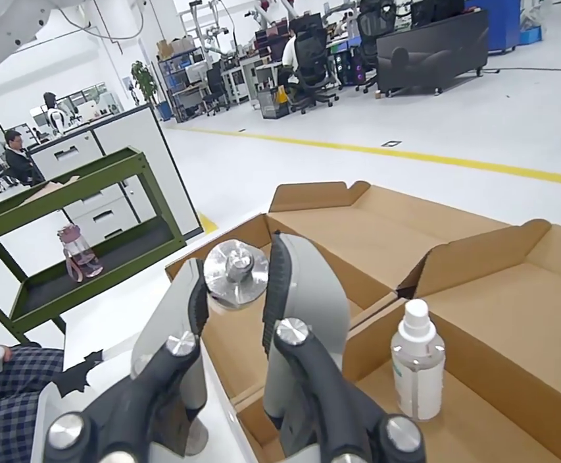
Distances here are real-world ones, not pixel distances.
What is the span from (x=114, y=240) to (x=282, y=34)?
4.65 m

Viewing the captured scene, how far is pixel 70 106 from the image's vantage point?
5.65 meters

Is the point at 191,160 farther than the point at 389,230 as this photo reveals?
Yes

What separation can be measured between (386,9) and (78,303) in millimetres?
4419

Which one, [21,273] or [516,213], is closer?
[21,273]

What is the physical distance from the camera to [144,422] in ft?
0.20

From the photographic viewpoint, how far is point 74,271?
1.12 meters

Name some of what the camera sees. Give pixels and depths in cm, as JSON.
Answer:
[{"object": "green cart", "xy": [48, 203], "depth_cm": 86.2}, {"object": "white spray bottle", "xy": [417, 367], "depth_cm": 24.7}]

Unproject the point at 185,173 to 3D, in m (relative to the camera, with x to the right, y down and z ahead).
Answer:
(-1.116, -0.655, 3.552)

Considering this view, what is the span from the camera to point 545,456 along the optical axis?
9.62 inches

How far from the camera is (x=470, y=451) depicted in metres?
0.26

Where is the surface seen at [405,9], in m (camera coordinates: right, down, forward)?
(1.451, -2.602, 3.948)

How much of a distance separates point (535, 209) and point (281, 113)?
3781 millimetres

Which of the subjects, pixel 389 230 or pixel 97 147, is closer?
pixel 389 230

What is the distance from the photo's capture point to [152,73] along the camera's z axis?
6.18m

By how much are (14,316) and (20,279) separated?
0.947 feet

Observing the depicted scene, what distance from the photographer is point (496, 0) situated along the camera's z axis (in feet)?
12.29

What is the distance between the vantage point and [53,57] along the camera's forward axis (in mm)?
5672
